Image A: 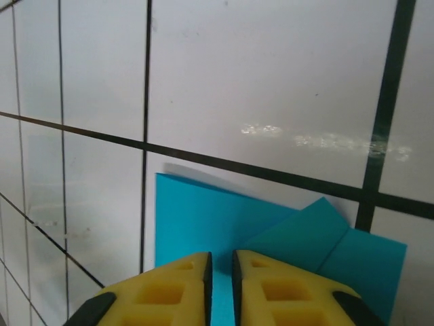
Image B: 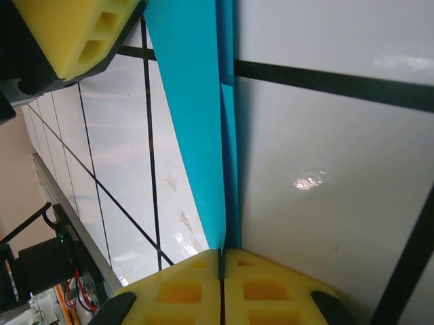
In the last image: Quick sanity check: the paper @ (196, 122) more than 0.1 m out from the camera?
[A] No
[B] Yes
[A]
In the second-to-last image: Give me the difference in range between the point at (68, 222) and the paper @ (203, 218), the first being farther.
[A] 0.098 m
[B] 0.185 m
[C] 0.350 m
[A]
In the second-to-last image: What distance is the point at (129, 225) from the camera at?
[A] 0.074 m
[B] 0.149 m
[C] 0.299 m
[B]
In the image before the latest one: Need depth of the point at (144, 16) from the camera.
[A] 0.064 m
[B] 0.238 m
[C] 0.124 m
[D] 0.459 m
[C]
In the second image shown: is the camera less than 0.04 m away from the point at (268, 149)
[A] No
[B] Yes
[A]
